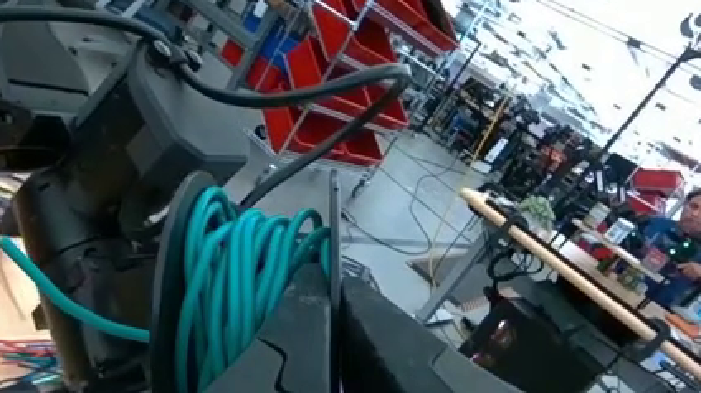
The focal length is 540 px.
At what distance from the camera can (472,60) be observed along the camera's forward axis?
5.332 metres

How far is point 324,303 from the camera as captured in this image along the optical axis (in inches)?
3.50

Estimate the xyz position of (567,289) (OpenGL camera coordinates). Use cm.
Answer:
(94.5, -41.3, -248.5)

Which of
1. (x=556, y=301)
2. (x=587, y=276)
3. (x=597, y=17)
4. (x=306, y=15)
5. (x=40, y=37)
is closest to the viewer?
(x=40, y=37)

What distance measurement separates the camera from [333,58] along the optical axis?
10.032ft

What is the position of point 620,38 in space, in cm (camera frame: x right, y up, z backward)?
(219.4, 129.7, -470.8)

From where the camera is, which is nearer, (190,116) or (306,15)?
(190,116)

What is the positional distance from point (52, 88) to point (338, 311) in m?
0.267

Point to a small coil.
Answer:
(232, 284)

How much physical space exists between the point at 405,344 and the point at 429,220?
423.8 centimetres

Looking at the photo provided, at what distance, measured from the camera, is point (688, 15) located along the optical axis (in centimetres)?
443.5

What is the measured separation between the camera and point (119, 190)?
0.242 metres

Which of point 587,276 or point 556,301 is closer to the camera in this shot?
point 587,276

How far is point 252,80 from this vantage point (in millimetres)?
3523

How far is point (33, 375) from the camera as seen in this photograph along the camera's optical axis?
0.414 m

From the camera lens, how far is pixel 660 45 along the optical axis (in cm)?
458.7

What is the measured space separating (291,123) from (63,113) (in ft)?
9.938

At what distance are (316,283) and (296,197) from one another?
3.326m
